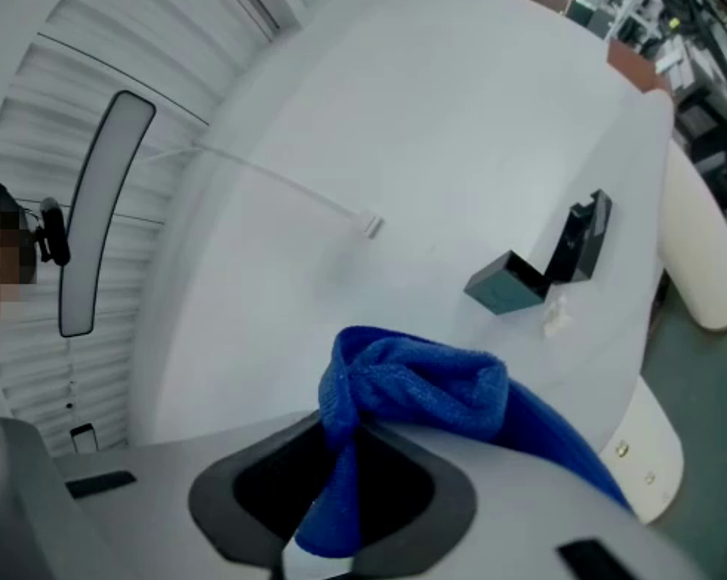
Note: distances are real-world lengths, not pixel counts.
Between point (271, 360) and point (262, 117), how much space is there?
1.227 metres

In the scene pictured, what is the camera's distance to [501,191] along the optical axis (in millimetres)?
732

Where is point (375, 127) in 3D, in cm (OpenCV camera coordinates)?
(6.0, -66.3, 81.8)

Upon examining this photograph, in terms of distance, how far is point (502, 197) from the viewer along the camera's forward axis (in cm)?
73.1

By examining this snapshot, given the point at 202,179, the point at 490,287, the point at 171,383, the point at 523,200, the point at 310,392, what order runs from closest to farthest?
the point at 490,287
the point at 523,200
the point at 310,392
the point at 202,179
the point at 171,383

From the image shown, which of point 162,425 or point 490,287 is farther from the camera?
point 162,425

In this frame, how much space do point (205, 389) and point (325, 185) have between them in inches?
51.77

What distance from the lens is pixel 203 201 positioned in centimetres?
102.7

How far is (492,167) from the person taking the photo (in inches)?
28.88

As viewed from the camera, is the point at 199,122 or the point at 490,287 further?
the point at 199,122

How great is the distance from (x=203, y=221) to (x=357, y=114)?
0.946 metres

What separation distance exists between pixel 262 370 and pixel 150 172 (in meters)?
1.303

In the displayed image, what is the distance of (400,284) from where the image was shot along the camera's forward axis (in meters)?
0.820

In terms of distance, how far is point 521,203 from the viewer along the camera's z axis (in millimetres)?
716

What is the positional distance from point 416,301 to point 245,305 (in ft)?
2.546

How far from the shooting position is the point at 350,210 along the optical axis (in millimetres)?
851

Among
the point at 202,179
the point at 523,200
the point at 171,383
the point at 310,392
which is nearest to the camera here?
the point at 523,200

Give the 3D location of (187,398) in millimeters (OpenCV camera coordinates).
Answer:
(-1165, 719, 1120)

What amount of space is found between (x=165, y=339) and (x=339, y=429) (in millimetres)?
1718

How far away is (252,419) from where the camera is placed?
0.997 meters

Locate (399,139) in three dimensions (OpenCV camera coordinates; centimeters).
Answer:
(14.9, -59.2, 80.2)

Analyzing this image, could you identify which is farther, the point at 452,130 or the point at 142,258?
the point at 142,258

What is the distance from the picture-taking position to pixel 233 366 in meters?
1.007
